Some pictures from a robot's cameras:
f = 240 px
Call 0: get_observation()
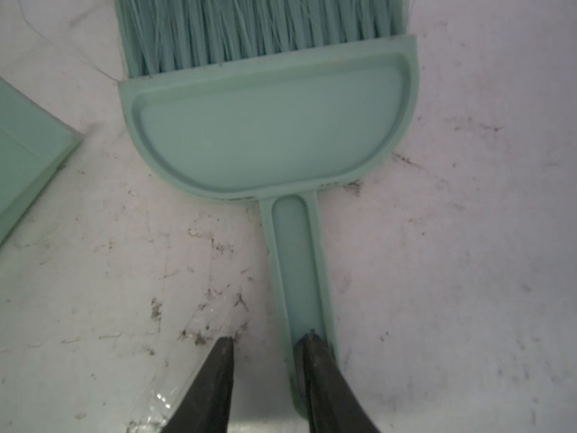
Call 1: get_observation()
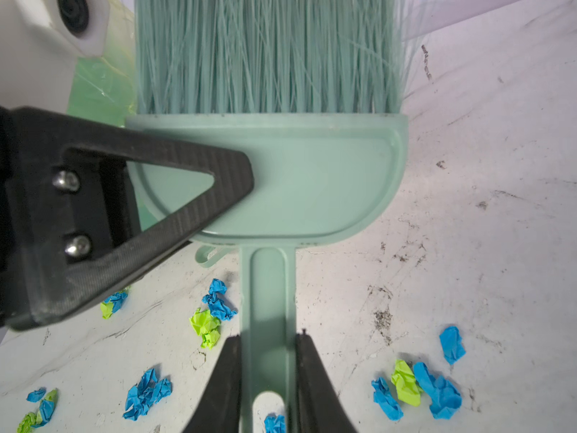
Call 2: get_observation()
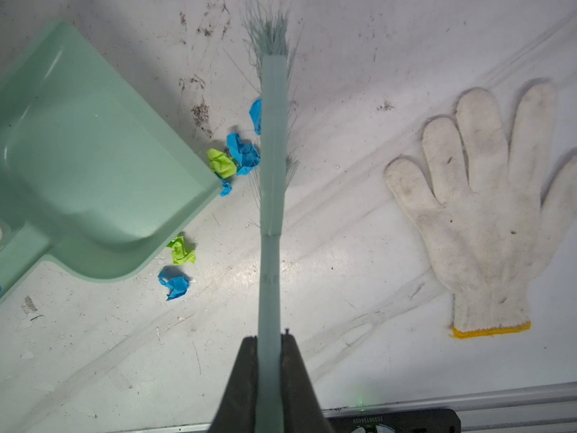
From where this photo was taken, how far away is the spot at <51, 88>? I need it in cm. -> roughly 16.7 cm
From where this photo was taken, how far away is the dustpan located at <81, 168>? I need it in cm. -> roughly 18.7 cm
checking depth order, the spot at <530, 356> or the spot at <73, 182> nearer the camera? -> the spot at <73, 182>
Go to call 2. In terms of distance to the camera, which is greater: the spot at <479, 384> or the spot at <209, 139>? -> the spot at <479, 384>
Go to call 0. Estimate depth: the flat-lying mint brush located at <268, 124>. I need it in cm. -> roughly 9.8 cm
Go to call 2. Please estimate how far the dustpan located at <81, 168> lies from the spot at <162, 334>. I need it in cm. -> roughly 18.1 cm
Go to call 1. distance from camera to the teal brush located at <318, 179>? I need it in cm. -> roughly 10.1 cm
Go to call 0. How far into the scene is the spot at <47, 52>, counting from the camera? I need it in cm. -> roughly 9.7 cm
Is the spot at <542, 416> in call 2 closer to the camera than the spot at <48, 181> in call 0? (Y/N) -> N
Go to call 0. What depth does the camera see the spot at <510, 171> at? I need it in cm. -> roughly 11.3 cm
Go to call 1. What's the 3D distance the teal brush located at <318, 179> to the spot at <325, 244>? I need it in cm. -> roughly 2.5 cm
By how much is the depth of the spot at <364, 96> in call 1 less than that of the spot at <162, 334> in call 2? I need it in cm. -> 15.8 cm
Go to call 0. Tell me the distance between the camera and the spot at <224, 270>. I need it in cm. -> roughly 10.0 cm
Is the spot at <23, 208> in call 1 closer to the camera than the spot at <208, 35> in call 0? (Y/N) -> Y
